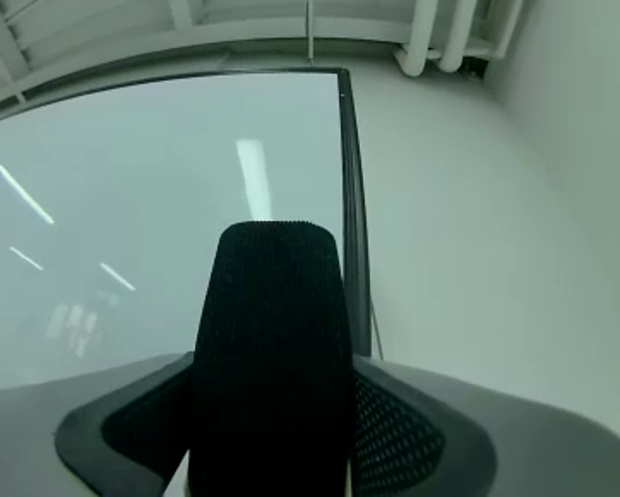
Guess how far the spot at 327,72 is from the lens. Measure in centimeters.

38.3 centimeters.

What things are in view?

A black block-like object between two gripper fingers, a glossy white board with a dark frame, pale walls, and white pipes near the ceiling.

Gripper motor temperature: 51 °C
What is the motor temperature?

51 °C

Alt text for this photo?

A gripper holds a dark, rounded block up in front of a shiny framed board in a pale room.

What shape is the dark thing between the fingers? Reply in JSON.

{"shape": "long block with rounded corners"}

In this picture, how far from the camera is the spot at 499,242? Measure in centimeters.

It's about 62.4 centimeters away.

